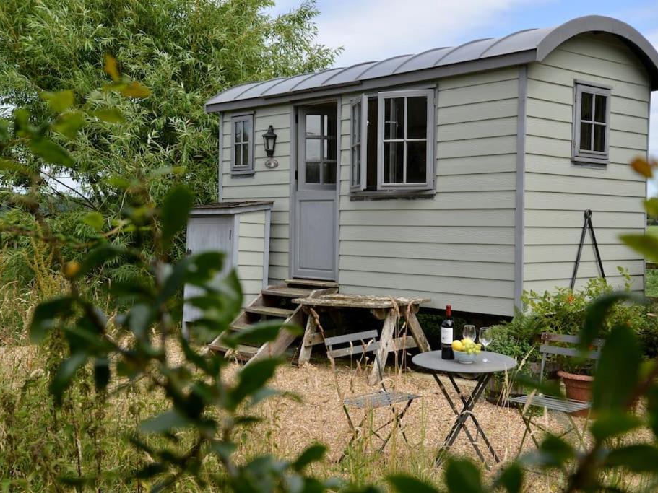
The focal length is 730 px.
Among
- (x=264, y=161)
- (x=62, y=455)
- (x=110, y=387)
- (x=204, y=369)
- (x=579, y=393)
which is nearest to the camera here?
(x=204, y=369)

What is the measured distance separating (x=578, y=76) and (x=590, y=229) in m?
1.52

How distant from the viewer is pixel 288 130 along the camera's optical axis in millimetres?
8576

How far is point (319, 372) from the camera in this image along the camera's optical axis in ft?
22.6

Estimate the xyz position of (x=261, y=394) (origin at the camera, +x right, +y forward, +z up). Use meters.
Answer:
(-0.05, 0.56, -0.11)

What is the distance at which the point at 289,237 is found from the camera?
27.9 feet

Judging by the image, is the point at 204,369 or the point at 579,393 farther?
the point at 579,393

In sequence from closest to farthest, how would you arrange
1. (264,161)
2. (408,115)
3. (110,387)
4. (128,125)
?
(110,387) → (408,115) → (264,161) → (128,125)

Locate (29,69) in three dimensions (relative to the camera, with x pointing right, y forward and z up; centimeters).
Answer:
(-489, 1194, 289)

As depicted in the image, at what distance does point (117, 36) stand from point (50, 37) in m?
1.10

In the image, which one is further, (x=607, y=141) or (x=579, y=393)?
(x=607, y=141)

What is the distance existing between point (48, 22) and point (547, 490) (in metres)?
10.5

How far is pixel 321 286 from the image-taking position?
8156 millimetres

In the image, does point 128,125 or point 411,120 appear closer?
point 411,120

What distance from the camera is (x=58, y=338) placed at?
2.47 meters

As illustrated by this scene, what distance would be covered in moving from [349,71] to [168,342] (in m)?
3.59

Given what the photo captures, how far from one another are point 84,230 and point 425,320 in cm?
489

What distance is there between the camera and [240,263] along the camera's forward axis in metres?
8.23

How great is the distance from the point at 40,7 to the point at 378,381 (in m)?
8.67

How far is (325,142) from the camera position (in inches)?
339

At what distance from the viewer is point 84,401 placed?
2.39m

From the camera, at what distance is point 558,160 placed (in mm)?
6934

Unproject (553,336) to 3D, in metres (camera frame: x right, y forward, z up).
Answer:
(1.78, 5.82, -0.72)
